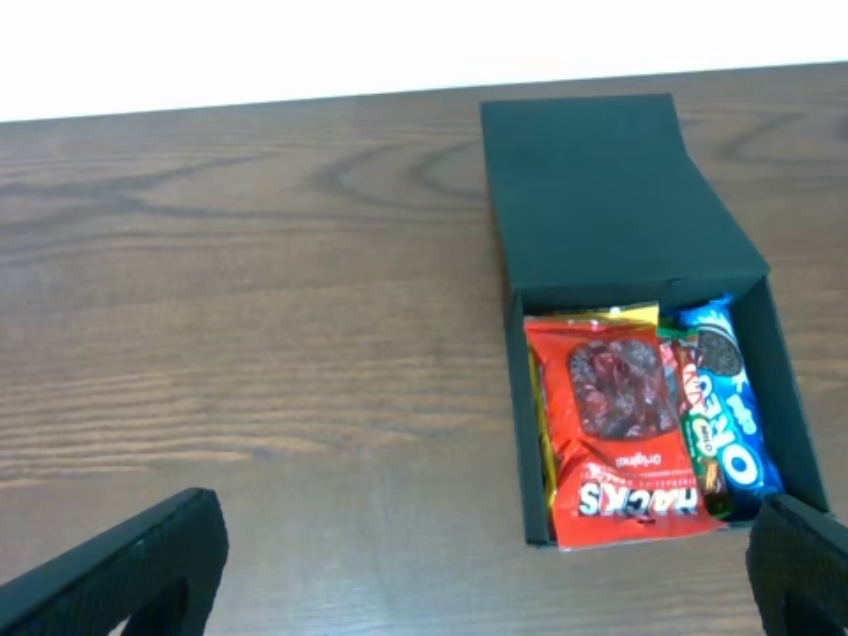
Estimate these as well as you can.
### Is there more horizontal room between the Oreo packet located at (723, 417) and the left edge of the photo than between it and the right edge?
yes

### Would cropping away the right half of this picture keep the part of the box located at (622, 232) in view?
no

